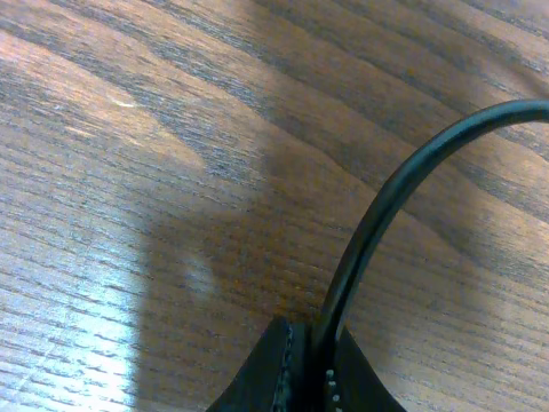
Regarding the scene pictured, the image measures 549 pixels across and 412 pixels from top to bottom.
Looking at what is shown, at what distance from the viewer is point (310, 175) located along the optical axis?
0.098m

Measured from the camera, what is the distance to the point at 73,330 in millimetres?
95

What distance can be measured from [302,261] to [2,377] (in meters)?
0.077

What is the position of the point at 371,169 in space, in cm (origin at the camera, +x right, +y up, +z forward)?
(2.6, 1.0, 9.9)

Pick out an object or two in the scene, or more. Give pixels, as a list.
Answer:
- black cable (389,196)

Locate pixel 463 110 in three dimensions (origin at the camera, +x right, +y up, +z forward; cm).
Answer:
(5.3, 2.7, 10.0)

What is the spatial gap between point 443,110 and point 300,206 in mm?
48

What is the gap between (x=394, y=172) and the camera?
0.324ft

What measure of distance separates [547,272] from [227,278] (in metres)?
0.092

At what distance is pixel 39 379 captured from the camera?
0.095 metres

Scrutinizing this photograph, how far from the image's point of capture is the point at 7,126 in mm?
94

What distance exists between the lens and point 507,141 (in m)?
0.100

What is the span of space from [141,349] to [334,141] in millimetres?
73

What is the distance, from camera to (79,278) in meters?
0.095

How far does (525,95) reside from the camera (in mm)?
101
